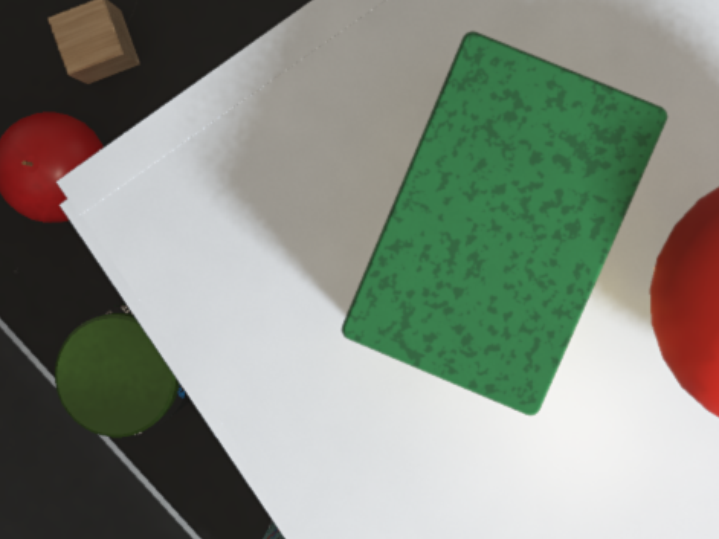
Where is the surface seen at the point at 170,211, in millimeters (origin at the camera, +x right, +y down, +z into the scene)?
(-60, -18, 283)

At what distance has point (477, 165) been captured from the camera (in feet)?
0.789

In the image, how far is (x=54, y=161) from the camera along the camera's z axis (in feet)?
1.813

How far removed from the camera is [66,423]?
4.031ft

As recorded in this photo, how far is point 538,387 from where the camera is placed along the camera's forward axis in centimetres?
24.2

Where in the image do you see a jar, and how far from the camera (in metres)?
(116, 376), 0.508 metres

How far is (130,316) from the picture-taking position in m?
0.509

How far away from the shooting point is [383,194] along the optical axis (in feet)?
0.917

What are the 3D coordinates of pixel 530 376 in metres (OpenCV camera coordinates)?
(0.046, 0.029, 0.242)

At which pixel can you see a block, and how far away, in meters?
[93, 40], 0.574 meters

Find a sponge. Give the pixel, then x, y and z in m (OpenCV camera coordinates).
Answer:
(502,222), at (0.038, -0.013, 0.241)

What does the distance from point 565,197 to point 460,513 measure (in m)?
0.107

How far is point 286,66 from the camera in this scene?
27.9 cm

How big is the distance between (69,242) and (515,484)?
0.429 m

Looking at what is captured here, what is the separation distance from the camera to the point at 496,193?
0.789 feet
